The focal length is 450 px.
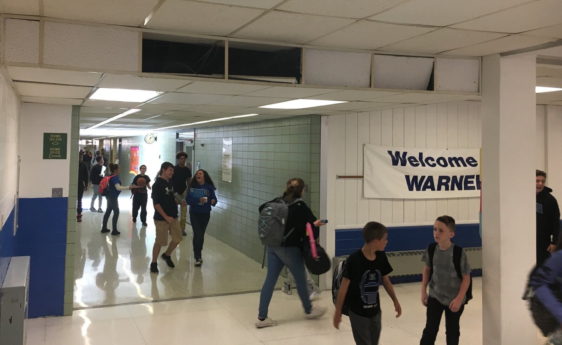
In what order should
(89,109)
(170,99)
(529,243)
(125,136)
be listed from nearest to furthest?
(529,243) → (170,99) → (89,109) → (125,136)

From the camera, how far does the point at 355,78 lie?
3.66 m

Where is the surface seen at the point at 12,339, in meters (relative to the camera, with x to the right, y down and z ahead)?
(-1.83, 1.14, 3.05)

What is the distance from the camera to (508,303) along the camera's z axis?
3.78m

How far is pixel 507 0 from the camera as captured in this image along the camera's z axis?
94.6 inches

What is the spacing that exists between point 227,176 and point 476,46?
6.34 metres

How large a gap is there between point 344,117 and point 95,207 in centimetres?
1067

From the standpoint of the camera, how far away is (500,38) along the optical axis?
3.25 meters

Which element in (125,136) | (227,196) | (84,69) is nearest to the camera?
(84,69)

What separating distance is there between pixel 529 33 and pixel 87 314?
509 centimetres

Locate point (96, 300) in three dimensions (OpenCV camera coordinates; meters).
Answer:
(-2.27, 1.58, 5.51)

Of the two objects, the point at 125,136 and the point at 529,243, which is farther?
the point at 125,136

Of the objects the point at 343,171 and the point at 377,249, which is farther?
the point at 343,171

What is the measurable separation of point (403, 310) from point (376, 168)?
6.74 ft

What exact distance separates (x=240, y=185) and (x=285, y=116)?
2249mm

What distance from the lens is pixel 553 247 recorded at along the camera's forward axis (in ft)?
14.8

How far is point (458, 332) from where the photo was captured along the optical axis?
362 cm

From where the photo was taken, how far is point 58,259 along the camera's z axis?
505 centimetres

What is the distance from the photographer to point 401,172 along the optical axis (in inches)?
263

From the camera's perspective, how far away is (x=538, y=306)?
1.71m

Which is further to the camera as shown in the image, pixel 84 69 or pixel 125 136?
pixel 125 136

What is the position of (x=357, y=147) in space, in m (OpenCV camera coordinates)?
(1.11, -0.37, 6.47)

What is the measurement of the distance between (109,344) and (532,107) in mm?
4428
